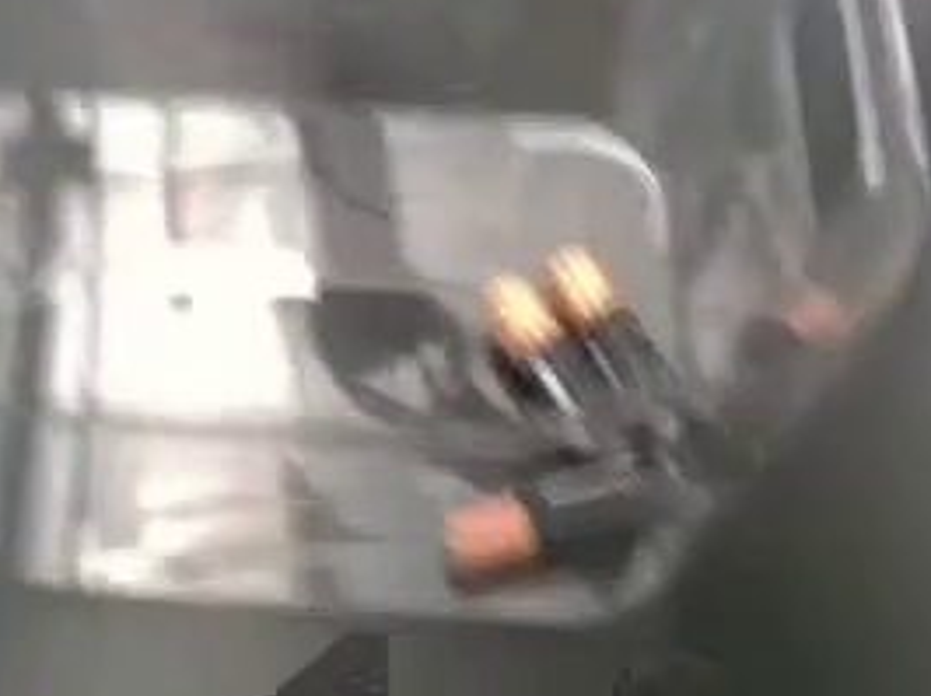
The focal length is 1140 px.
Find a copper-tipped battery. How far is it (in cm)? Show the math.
Pixel: (593, 501)
Edge pixels: (445, 556), (663, 478)
Size in pixels = √((663 − 445)² + (556 − 478)²) = 232 px
Real size ≈ 5.5 cm
Depth = focal length × real size ÷ size in pixels = 1140 × 5.5 ÷ 232 = 27.0 cm
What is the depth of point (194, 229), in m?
0.307
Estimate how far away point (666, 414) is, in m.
0.271
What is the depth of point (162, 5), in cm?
33.7
